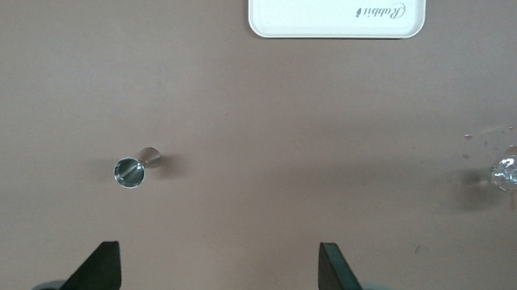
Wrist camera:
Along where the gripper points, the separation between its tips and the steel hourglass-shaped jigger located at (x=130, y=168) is 0.357 m.
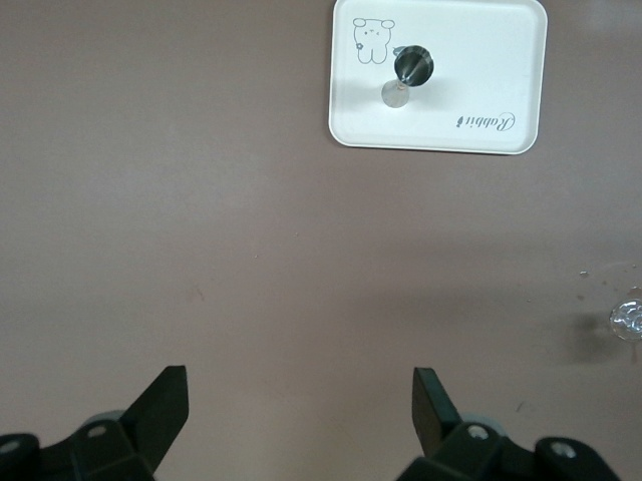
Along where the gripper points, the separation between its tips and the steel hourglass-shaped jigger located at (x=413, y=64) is 0.309 m.
